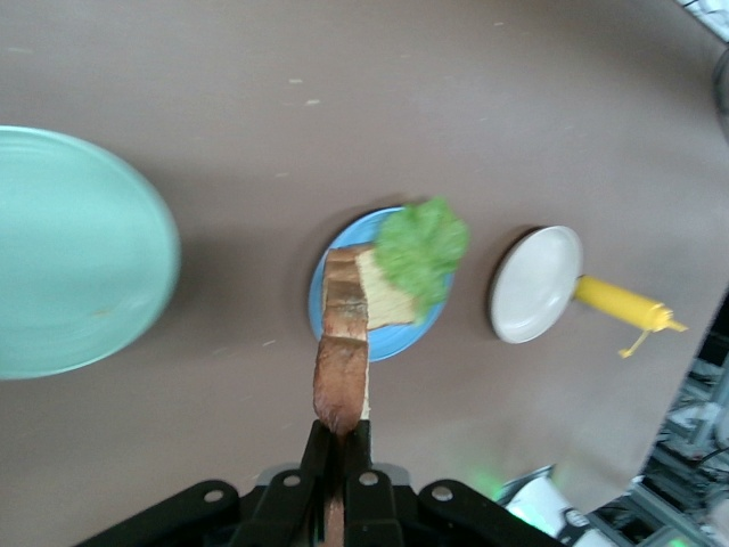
From the camera, how far is the spot at pixel (393,303)? Roughly is fine. Spell it out.
Answer: Fifty-five centimetres
What's the depth to the spot at pixel (73,433)? Roughly is fine. Spell it out.
Answer: Forty-two centimetres
The spot at pixel (363,228) — depth? Roughly is fine. Spell it out.
Answer: Fifty centimetres
Measure how much further back the spot at pixel (670,399) is relative to the spot at pixel (401,111). Roughly is fine. Spell it out.
Answer: Eighty-two centimetres
depth check: the spot at pixel (424,39) vs the spot at pixel (632,482), which is farther
Answer: The spot at pixel (632,482)
Quick check: how far is the spot at pixel (424,39) from the spot at pixel (401,111)? Roughly is fine. Spell it out.
Answer: Eight centimetres
Distance of the spot at pixel (670,399) relative to the spot at pixel (632,482)? Roughly is fine. Spell it out.
Answer: Thirty-one centimetres
